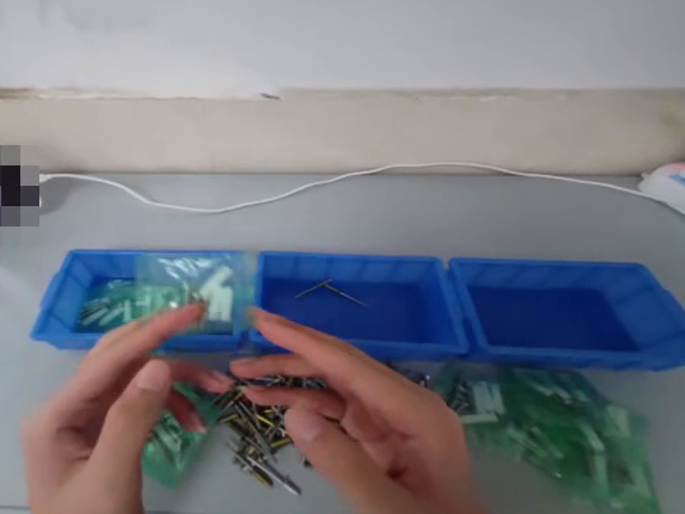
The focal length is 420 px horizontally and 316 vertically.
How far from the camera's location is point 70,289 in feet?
1.015

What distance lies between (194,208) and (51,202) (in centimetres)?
14.7

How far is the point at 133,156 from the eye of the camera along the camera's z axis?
0.428 meters

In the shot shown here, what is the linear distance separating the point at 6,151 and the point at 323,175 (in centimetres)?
34.4

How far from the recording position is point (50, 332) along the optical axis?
11.12 inches

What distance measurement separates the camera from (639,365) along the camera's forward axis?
364 mm

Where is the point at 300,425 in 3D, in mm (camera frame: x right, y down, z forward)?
(-21, 94, 198)

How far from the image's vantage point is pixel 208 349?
1.016 ft

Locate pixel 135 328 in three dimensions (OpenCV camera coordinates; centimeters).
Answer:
(-10.6, 4.9, 20.7)

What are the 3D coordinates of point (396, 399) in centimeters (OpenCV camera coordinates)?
(2.1, 8.3, 21.2)

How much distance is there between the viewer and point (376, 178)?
49.9cm

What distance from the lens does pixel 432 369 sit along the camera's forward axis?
1.171 ft

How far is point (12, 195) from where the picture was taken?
356 millimetres

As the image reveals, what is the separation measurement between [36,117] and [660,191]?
66.0 centimetres

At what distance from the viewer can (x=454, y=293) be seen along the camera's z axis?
0.343m
